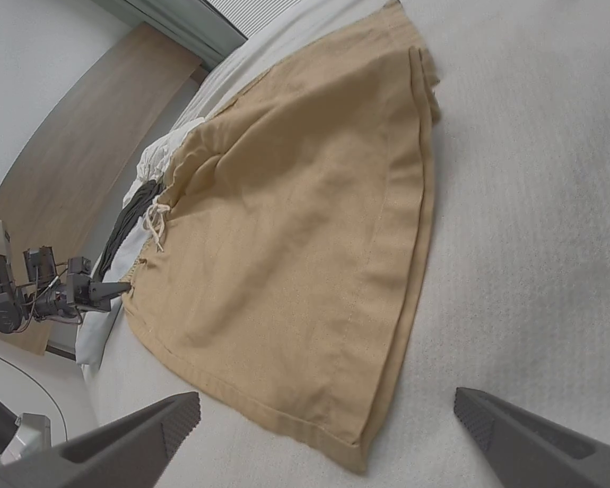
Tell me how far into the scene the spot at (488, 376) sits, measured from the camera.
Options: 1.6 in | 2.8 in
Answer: 2.8 in
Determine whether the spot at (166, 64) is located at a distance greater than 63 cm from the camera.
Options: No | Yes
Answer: Yes
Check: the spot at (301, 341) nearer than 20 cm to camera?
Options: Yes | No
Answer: Yes
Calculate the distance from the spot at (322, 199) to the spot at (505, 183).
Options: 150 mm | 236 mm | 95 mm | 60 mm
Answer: 95 mm
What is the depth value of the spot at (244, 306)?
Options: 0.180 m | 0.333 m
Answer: 0.180 m
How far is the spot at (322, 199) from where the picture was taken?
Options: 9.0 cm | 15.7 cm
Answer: 15.7 cm
